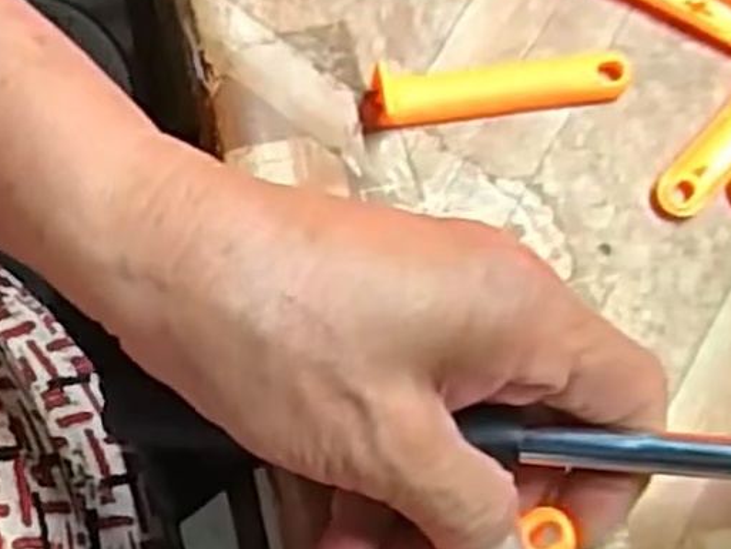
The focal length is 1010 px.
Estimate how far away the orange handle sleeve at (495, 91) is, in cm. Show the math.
Edge pixels: (363, 98), (628, 83)
Real span ≈ 7.8 cm
Apparent span = √((628 − 363)² + (98 − 83)²) = 265 px
Depth = focal length × real span ÷ apparent span = 1010 × 7.8 ÷ 265 = 29.7 cm
